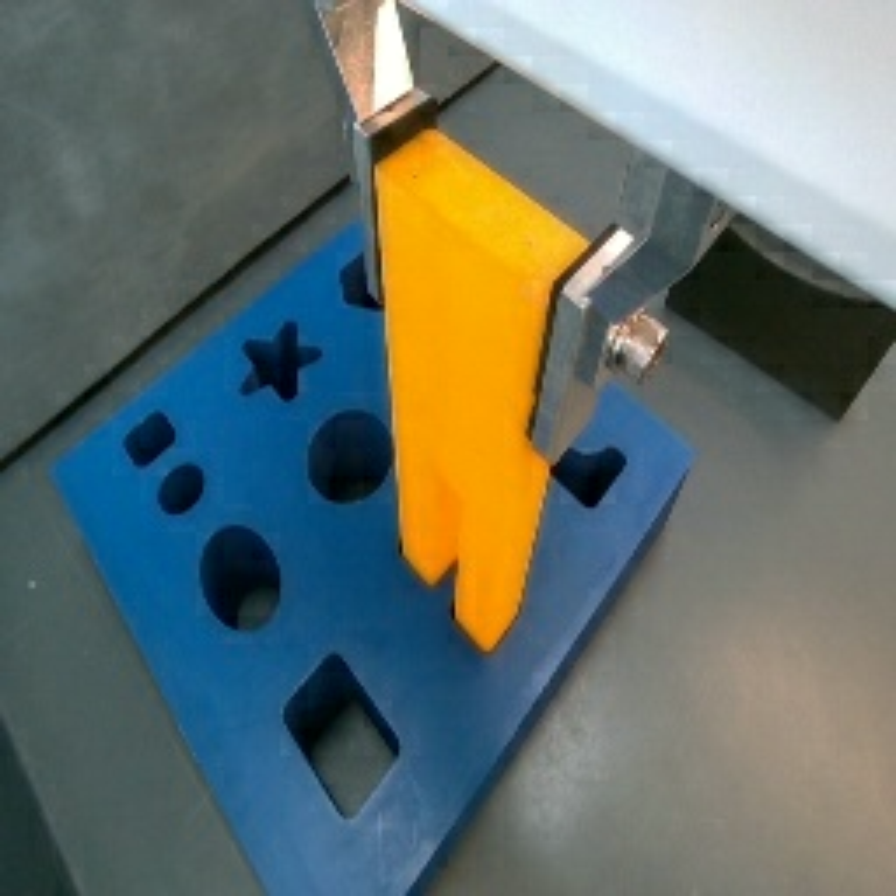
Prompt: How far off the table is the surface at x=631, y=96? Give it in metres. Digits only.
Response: 0.227

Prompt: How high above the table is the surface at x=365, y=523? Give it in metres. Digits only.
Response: 0.048

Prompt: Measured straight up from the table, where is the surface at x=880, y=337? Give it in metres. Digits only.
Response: 0.050

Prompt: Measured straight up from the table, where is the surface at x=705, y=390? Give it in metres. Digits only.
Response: 0.000

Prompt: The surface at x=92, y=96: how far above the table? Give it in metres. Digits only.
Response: 0.091

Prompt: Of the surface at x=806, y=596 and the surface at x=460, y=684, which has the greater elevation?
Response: surface at x=460, y=684

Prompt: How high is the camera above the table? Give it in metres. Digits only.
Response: 0.266

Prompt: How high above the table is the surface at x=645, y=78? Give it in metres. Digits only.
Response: 0.229

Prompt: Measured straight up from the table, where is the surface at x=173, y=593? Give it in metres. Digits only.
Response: 0.048

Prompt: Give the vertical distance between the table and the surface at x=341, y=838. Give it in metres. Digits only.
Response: 0.049

